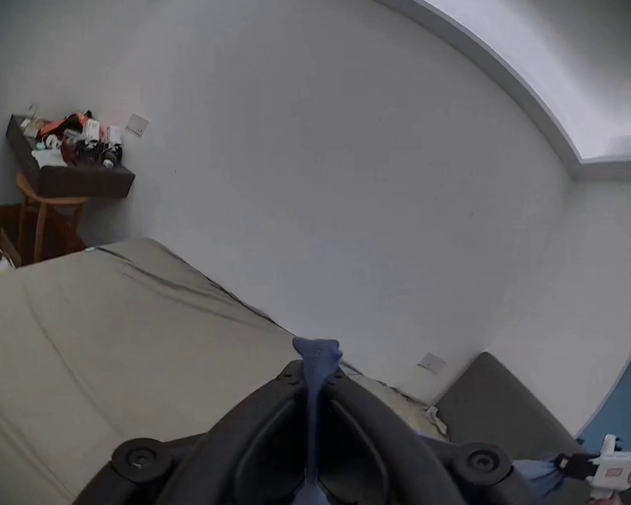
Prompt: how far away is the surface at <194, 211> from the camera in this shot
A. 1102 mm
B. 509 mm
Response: A

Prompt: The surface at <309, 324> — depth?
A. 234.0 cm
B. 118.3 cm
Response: B

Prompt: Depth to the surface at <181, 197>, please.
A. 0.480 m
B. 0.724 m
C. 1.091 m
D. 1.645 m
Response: C

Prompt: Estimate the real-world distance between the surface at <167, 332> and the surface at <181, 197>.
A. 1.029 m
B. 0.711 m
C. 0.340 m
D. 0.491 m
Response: B

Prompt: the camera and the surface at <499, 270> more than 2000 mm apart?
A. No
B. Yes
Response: A

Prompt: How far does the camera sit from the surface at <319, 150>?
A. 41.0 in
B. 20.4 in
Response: A

